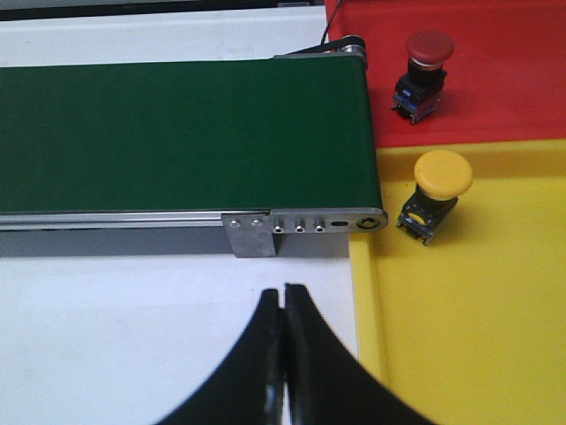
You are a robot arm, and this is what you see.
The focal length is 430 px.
[request] Does a 8 centimetres opening suffice to grasp the red button at pixel (431, 46) across its width? Write 1 for yes and 0 for no.
[reply] 1
[request] For a two-finger grasp, how wide is the yellow button at pixel (443, 172)? Answer in a sentence.
[reply] Side to side, the width of the yellow button at pixel (443, 172) is about 4 centimetres.
[request] Work out which of the yellow button at pixel (443, 172) and the red button at pixel (431, 46) is closer to the camera. Answer in a sentence.
[reply] Between the red button at pixel (431, 46) and the yellow button at pixel (443, 172), the nearer to the camera turns out to be the yellow button.
[request] From this vantage point, how far off is the yellow tray at pixel (461, 319)? Answer in a sentence.
[reply] The yellow tray at pixel (461, 319) is at a depth of 32 centimetres.
